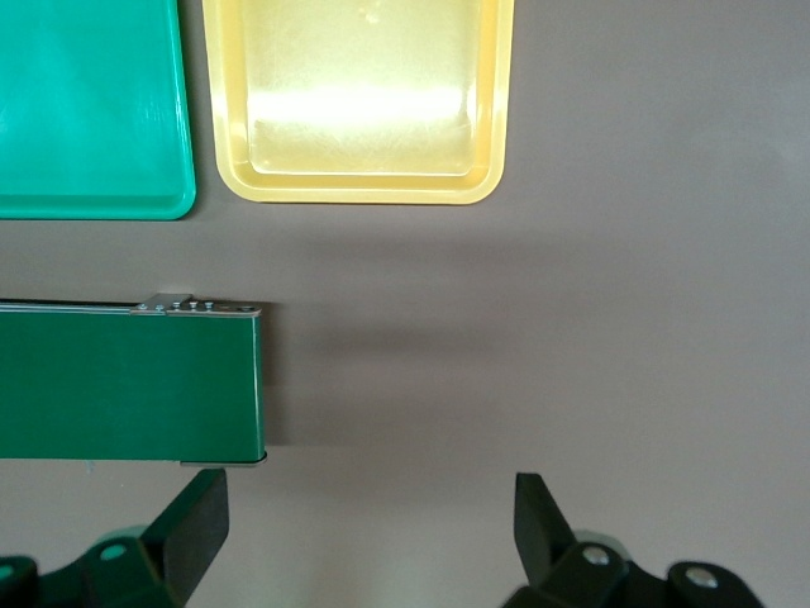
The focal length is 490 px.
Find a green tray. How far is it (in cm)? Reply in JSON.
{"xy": [89, 114], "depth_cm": 45.4}
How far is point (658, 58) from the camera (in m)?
0.46
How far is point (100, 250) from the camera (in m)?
0.49
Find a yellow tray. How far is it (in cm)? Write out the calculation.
Location: (361, 101)
Edges: (211, 102), (508, 102)
Apparent size = 508 - 211 = 297 px
Physical size ≈ 26.6 cm
Distance from the camera = focal length × physical size / apparent size = 490 × 26.6 / 297 = 43.9 cm
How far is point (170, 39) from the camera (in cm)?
42.3
